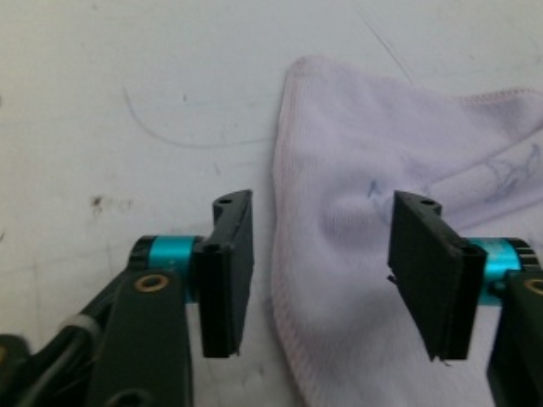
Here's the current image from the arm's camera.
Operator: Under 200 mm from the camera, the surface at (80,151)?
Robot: Yes.
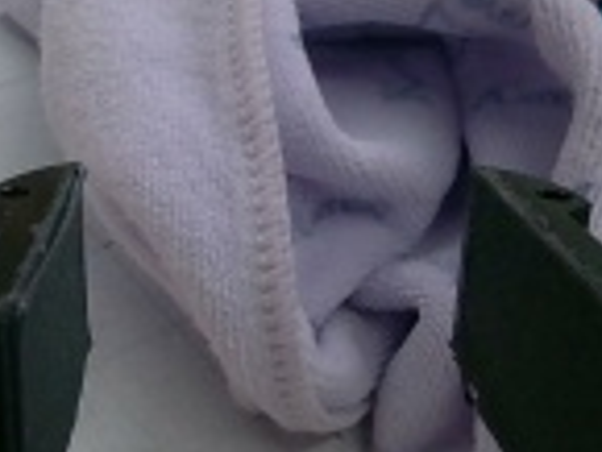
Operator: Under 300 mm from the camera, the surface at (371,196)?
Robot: Yes.
